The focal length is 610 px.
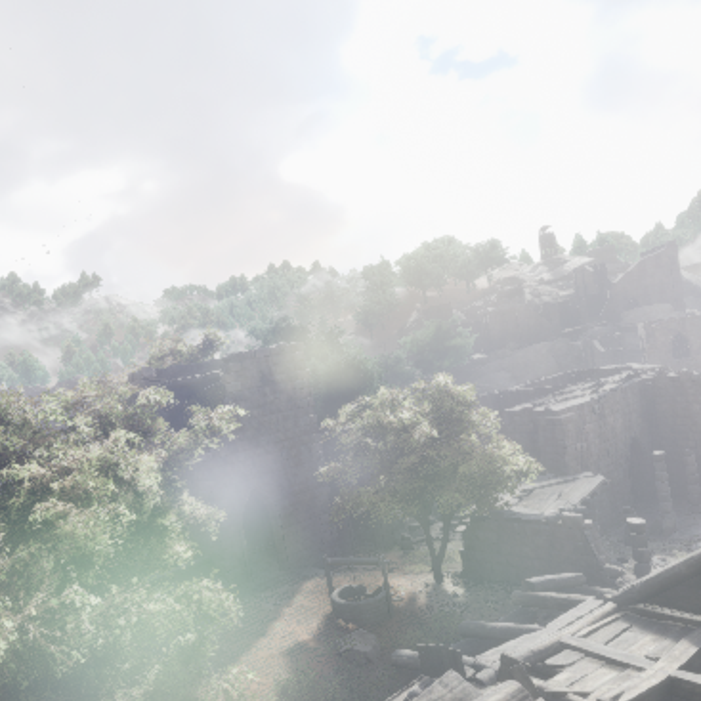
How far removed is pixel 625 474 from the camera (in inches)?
1379

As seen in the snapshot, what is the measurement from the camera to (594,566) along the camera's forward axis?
19533 mm

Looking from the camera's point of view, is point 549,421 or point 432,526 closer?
point 549,421

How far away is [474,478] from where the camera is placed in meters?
21.7

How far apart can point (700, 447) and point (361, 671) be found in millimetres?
27344

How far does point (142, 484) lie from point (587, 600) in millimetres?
11016

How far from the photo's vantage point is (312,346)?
177 feet

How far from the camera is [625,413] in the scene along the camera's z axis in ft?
117

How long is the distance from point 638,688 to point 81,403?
14.7 metres

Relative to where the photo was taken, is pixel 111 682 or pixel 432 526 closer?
pixel 111 682

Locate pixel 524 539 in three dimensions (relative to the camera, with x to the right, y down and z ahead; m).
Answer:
(5.82, 6.64, 21.19)

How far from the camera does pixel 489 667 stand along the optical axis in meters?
12.0

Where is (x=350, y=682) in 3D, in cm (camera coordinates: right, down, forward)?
(-4, 907, 1576)

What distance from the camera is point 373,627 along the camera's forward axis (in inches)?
754

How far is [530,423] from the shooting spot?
31.9 m

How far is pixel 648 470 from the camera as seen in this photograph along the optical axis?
36.6 m

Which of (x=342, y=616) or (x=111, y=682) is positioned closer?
(x=111, y=682)

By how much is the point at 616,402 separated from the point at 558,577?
20134 millimetres

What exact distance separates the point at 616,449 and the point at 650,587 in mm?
21870

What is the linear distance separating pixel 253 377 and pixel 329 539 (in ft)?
27.4

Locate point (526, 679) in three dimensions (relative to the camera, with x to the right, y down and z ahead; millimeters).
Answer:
(3019, 5813, 10564)

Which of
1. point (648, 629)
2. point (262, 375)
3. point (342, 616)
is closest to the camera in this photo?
point (648, 629)

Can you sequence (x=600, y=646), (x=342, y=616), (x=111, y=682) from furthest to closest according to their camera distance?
(x=342, y=616) → (x=600, y=646) → (x=111, y=682)
